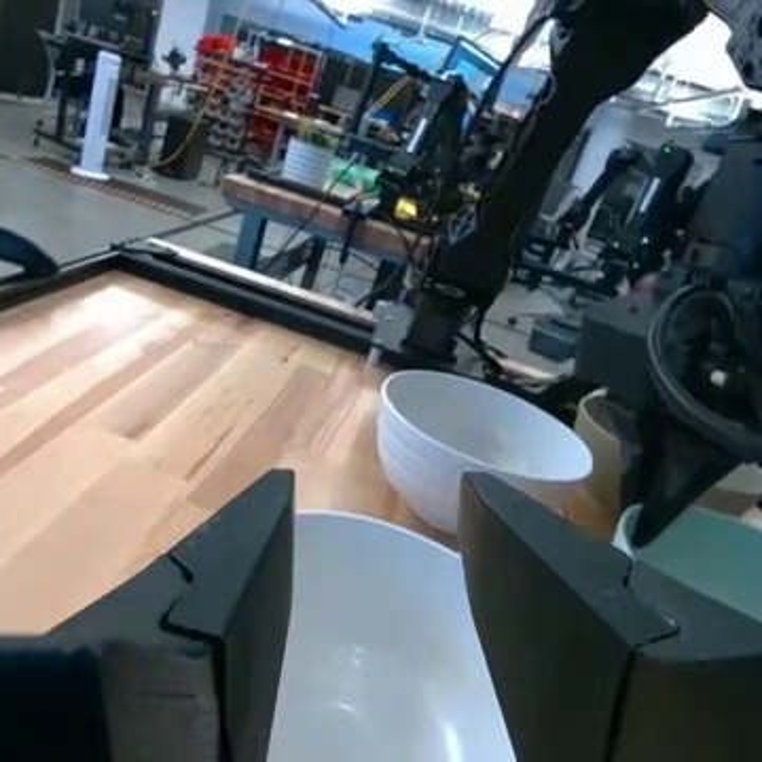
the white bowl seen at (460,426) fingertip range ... 432 millimeters
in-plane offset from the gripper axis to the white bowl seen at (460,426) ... 92 millimeters to the right and 155 millimeters down
